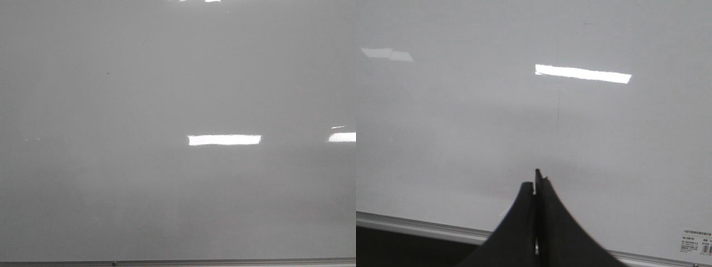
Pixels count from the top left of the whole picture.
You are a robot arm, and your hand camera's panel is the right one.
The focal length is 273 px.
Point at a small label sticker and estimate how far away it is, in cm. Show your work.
Position in the image: (696, 245)
Edges: (695, 253), (698, 231)
Span in pixels = sqrt((698 - 695)^2 + (253 - 231)^2) = 22 px
Real span ≈ 2.8 cm
Depth = focal length * real span / span in pixels = 273 * 2.8 / 22 = 34.7 cm
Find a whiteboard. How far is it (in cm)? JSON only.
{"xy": [467, 123], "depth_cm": 32.5}
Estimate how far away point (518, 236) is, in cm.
7.4
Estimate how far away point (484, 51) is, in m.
0.312
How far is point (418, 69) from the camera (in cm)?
32.1
